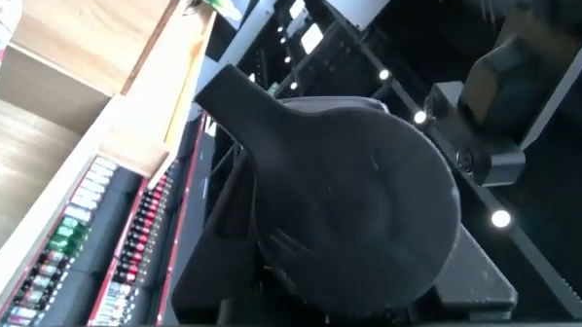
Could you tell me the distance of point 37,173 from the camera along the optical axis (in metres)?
0.666

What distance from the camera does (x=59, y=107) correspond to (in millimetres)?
774

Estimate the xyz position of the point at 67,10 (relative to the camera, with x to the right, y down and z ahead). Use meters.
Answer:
(-0.478, -0.328, 0.667)

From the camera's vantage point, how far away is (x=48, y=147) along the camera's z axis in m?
0.722

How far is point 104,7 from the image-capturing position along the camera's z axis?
678 mm

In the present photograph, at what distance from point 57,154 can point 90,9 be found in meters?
0.334

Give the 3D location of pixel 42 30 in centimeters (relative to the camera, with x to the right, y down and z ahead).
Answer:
(-54.1, -28.9, 67.9)

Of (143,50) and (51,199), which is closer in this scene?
(51,199)

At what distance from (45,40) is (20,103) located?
0.175 meters

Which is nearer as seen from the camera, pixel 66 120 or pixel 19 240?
pixel 19 240

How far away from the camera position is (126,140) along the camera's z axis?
2.909ft

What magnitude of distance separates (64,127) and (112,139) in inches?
4.41

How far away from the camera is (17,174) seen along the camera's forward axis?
0.638m

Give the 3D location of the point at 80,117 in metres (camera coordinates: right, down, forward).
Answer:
(-0.534, -0.118, 0.797)

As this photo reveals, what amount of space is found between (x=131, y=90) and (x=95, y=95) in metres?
0.093

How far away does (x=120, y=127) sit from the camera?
85.3 centimetres

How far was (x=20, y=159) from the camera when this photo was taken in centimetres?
66.3

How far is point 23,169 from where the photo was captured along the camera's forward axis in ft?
2.140

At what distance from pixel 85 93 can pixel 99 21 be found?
179 mm

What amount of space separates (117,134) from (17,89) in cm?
23.2
